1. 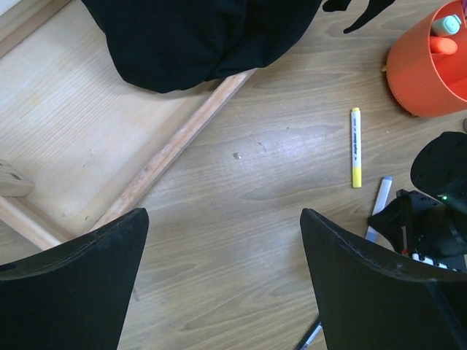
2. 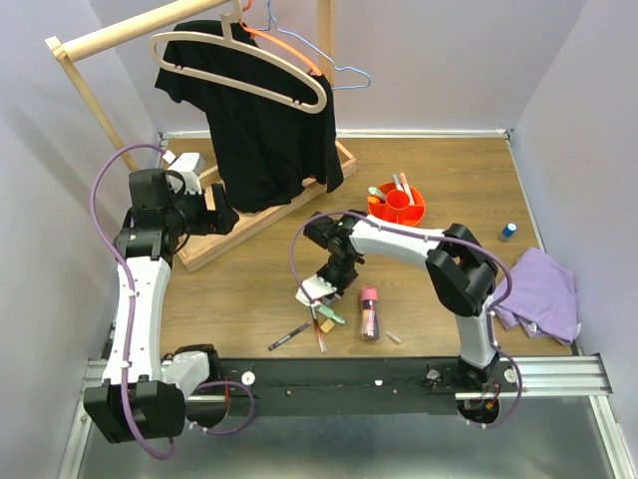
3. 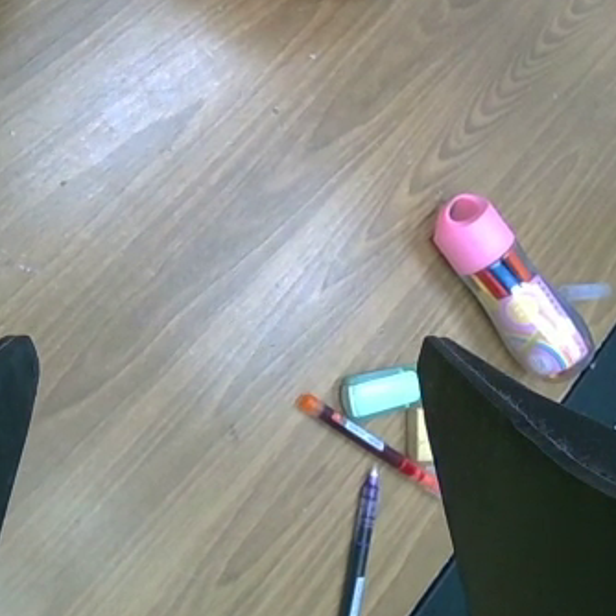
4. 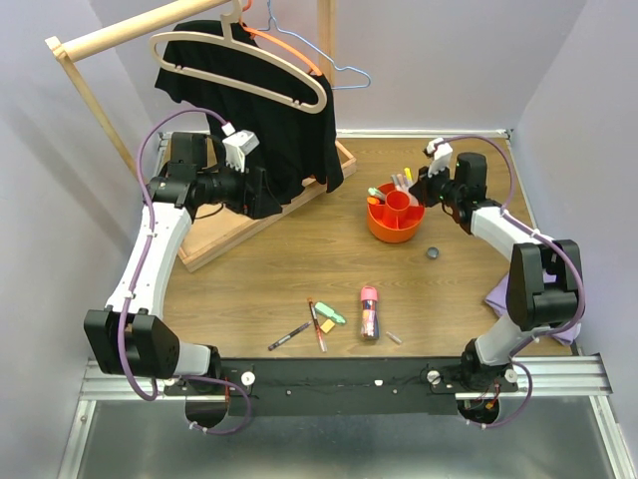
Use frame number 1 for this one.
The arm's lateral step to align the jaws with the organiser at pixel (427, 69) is 26 centimetres to the right.
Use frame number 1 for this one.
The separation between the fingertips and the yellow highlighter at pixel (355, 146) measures 35 centimetres.
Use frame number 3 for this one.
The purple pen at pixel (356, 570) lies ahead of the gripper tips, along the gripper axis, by 5 centimetres.
